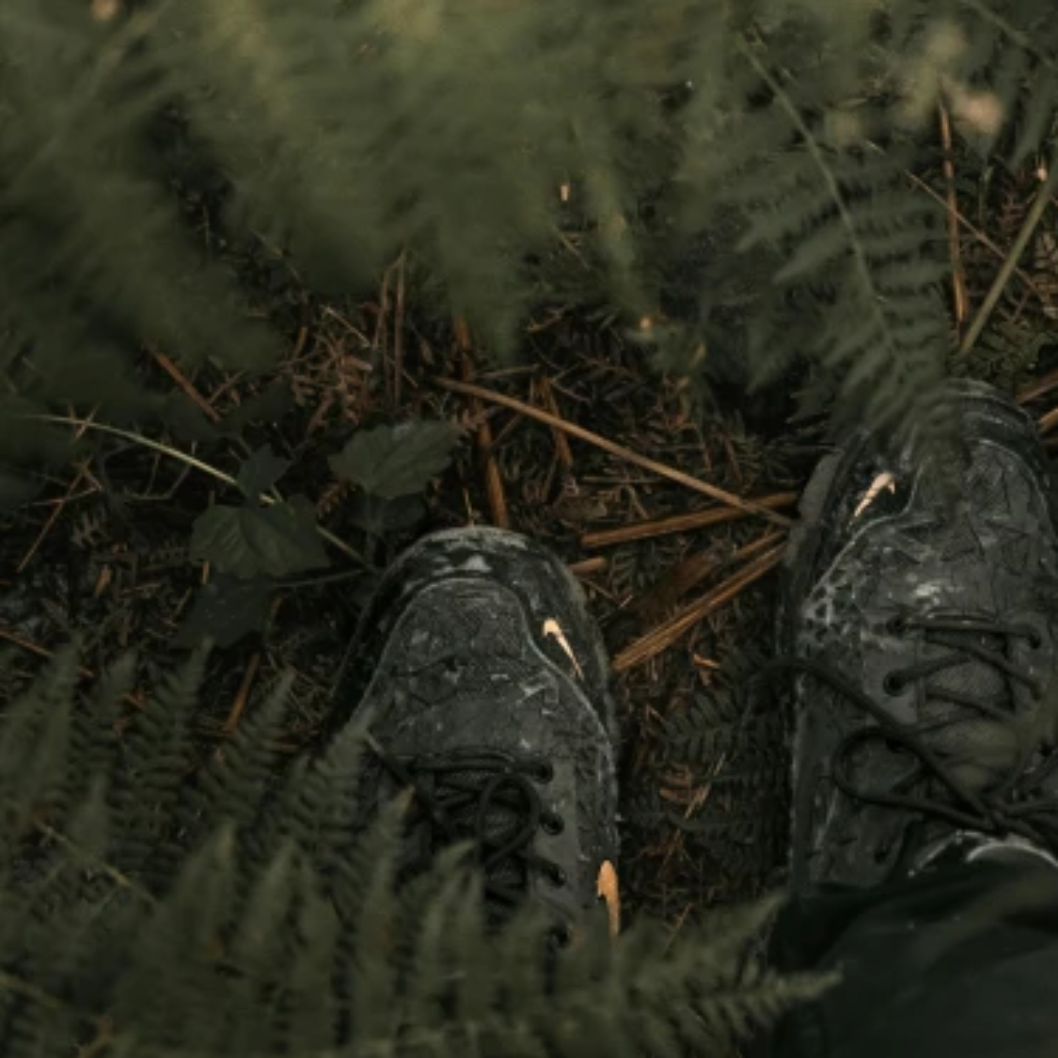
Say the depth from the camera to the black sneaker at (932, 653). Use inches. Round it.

34 inches

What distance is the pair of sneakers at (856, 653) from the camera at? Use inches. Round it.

34 inches

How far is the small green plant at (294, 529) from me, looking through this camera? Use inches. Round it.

33 inches

